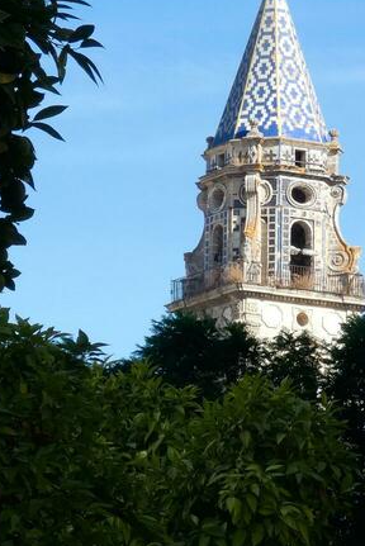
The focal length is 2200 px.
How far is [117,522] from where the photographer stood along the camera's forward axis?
845 inches

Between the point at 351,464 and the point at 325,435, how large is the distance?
1894 mm

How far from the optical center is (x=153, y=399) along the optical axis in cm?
2743

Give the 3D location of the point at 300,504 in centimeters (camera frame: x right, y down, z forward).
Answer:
(126, 246, 2345)

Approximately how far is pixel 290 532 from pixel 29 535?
5.21 metres

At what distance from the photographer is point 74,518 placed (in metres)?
19.7

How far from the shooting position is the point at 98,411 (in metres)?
21.5

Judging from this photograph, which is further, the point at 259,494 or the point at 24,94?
the point at 259,494

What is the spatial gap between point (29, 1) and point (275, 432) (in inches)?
479

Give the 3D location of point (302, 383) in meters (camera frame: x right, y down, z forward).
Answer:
(2.46, 2.26, 45.30)

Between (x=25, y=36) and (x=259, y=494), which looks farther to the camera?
(x=259, y=494)

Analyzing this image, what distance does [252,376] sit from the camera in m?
24.9

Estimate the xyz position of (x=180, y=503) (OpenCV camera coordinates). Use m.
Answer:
(-0.02, 2.49, 23.83)

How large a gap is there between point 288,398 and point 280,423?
49 centimetres

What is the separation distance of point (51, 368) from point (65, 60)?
9264 millimetres

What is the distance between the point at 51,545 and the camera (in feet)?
62.4

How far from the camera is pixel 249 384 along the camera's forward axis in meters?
24.4

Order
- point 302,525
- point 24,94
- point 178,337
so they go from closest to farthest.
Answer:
point 24,94 → point 302,525 → point 178,337

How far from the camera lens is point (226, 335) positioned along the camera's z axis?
161ft

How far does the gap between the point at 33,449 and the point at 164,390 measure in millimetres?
8107

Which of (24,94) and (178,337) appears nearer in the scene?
(24,94)

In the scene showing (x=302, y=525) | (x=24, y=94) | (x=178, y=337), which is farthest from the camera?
(x=178, y=337)

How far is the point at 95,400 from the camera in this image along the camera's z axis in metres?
23.5
